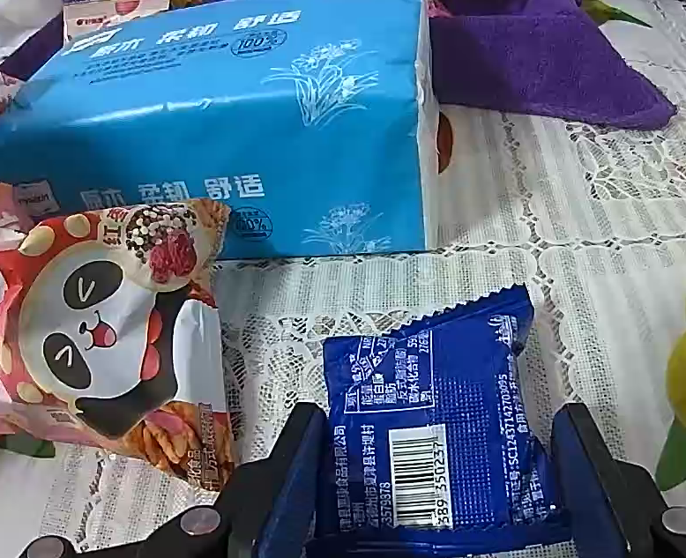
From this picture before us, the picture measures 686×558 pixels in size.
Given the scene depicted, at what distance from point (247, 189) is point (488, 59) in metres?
0.113

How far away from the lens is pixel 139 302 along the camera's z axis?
0.430ft

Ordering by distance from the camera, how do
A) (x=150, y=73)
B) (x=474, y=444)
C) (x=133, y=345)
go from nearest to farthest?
(x=474, y=444)
(x=133, y=345)
(x=150, y=73)

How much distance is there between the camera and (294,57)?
139mm

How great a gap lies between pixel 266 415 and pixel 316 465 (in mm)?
35

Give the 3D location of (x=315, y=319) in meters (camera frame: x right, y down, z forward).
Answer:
(-0.008, 0.011, 0.155)

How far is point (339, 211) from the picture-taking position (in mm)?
156

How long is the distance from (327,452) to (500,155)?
0.129 m

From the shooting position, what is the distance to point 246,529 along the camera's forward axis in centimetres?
7.8

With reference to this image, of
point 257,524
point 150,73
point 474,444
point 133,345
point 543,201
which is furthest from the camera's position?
point 543,201

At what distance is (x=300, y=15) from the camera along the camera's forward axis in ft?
0.516

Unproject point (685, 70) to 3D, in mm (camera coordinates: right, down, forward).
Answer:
(167, -107, 218)

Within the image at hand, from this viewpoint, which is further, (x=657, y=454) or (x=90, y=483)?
(x=90, y=483)

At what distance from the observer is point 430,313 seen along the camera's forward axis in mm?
149

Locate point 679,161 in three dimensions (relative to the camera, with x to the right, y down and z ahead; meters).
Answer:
(0.126, -0.046, 0.174)

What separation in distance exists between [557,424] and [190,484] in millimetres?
88

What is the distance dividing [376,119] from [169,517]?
11.1 cm

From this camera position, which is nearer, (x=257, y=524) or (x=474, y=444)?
(x=257, y=524)

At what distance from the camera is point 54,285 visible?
0.120m

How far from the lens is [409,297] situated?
154 mm

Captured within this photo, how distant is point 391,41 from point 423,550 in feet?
0.414

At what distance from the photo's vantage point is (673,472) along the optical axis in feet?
0.340

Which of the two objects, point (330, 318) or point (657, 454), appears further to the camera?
point (330, 318)
